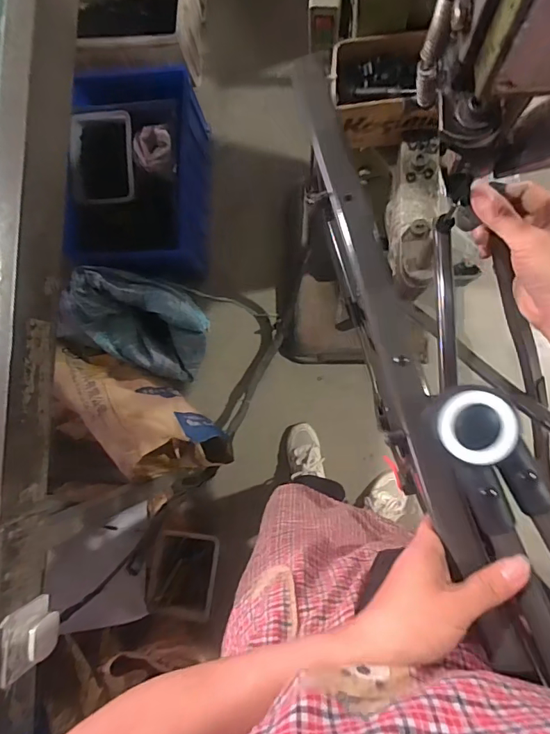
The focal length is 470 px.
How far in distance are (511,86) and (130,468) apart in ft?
3.218

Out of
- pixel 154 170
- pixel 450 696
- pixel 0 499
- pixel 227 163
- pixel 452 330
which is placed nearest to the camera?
pixel 450 696

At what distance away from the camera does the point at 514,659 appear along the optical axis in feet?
1.091

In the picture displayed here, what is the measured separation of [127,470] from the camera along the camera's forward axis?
1.010m

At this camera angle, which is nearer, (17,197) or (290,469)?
(17,197)

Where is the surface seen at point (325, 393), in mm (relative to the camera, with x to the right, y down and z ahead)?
(143, 76, 1336)

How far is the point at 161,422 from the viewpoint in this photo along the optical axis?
1036 mm

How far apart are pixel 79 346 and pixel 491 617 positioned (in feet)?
4.160

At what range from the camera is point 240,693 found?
1.013 ft

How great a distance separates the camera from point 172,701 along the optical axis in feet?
1.019

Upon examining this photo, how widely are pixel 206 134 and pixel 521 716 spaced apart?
59.23 inches

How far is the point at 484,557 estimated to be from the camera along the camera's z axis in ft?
1.127

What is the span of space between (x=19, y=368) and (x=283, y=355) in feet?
2.657

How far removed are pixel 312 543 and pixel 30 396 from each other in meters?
0.426

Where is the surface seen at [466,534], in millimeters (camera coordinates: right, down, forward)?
(144, 126, 350)

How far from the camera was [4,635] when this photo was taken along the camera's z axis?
57.9 centimetres

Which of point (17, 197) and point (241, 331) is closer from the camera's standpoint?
point (17, 197)

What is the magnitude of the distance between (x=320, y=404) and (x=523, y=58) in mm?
1192

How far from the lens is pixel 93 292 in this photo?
121.8 cm

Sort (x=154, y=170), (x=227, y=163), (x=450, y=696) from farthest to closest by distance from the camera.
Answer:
1. (x=227, y=163)
2. (x=154, y=170)
3. (x=450, y=696)

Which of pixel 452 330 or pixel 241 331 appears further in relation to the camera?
pixel 241 331

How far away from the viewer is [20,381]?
0.620 metres

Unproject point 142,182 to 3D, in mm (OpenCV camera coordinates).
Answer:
(-353, -490, 1248)
